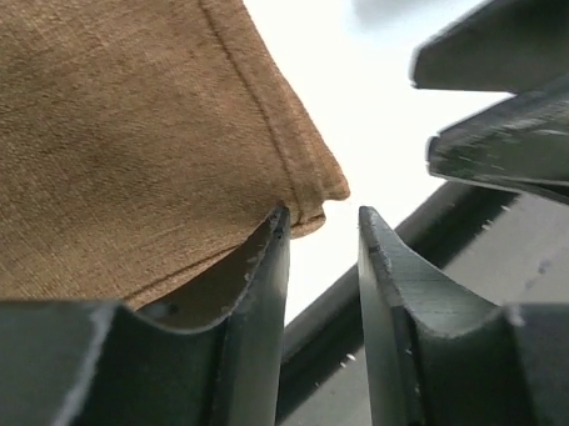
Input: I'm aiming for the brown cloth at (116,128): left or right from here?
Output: left
